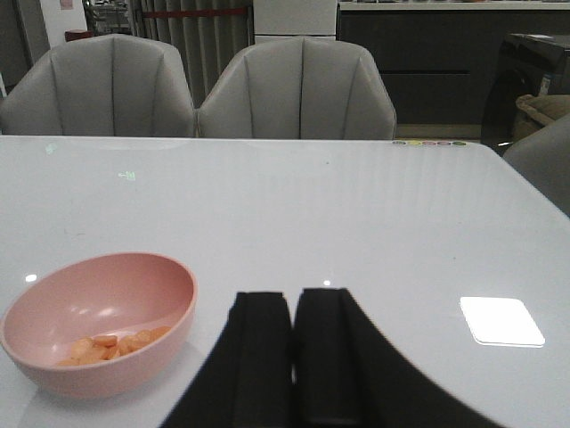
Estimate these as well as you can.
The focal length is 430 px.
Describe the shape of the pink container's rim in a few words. Round, like a circle
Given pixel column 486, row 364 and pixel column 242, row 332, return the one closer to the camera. pixel column 242, row 332
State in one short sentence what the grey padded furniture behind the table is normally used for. It is normally used for sitting on.
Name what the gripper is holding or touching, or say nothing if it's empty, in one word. Nothing
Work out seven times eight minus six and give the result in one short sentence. Seven times eight minus six is fifty.
